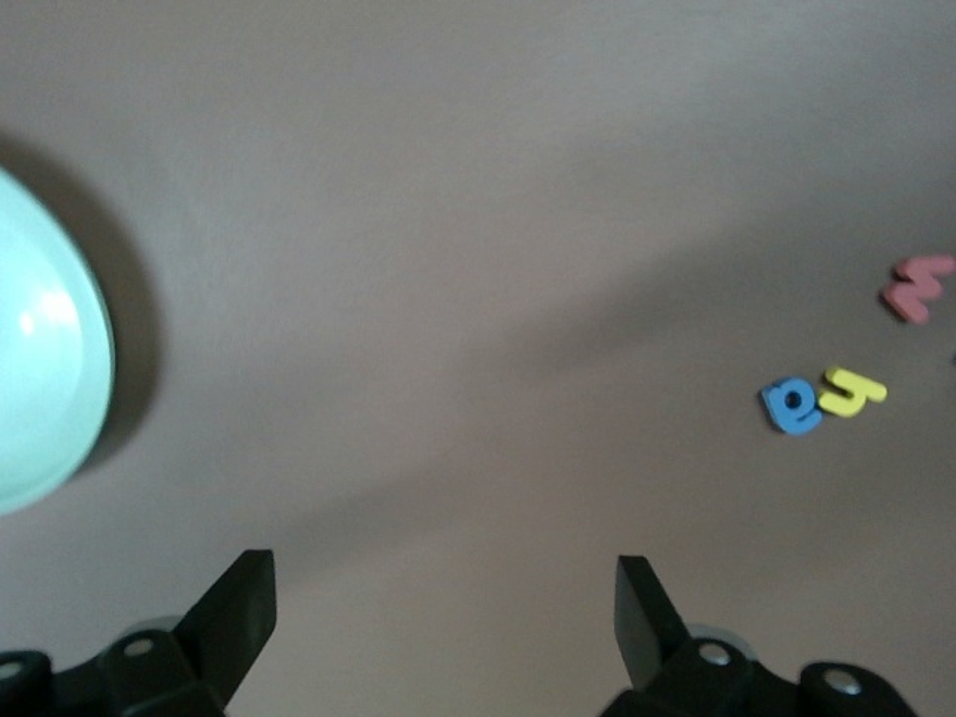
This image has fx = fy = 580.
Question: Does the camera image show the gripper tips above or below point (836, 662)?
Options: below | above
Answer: above

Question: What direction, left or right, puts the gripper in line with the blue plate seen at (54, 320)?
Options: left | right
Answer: left

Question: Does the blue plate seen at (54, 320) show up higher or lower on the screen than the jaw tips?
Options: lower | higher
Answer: higher

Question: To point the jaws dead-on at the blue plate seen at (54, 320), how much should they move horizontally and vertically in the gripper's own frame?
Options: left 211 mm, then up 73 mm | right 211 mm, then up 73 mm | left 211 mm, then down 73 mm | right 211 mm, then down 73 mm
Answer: left 211 mm, then up 73 mm

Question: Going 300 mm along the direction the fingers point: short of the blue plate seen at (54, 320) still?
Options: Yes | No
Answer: No

